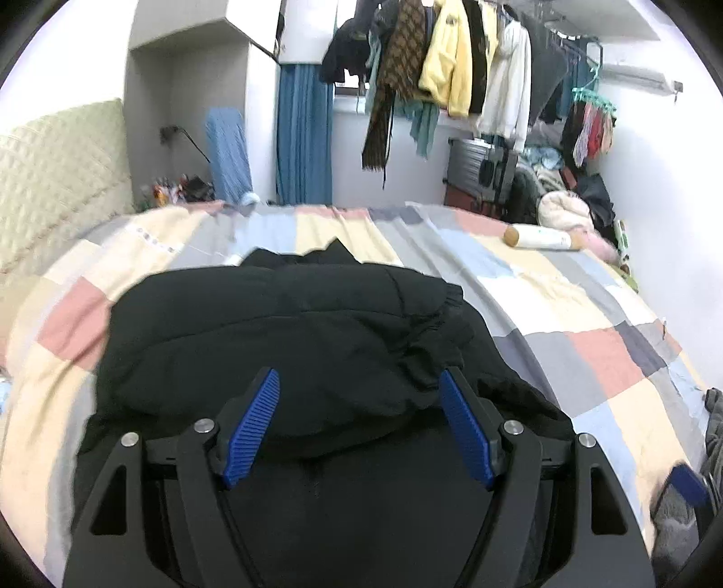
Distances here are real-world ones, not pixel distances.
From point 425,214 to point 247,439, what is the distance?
82.2 centimetres

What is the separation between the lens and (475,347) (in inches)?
10.94

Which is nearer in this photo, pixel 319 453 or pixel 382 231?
pixel 319 453

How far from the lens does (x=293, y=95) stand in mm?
1488

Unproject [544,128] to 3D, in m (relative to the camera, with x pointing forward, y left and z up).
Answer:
(1.332, -1.299, 1.177)

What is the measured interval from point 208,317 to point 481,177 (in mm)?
1868

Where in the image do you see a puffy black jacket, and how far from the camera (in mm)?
(280, 335), 201 mm

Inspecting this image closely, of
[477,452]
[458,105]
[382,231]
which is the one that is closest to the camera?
[477,452]

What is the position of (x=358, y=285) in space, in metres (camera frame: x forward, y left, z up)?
(0.252, 0.000, 0.011)

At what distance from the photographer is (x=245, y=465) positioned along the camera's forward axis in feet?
0.229

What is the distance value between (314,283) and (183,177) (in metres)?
1.209

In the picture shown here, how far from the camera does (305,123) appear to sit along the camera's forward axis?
5.379ft

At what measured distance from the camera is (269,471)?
0.667 ft

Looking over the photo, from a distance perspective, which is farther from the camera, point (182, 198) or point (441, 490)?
point (182, 198)

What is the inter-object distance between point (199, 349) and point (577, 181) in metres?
2.174

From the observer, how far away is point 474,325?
30.5 cm

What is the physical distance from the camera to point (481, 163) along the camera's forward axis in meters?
1.555

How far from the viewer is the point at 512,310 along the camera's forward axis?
0.481 m
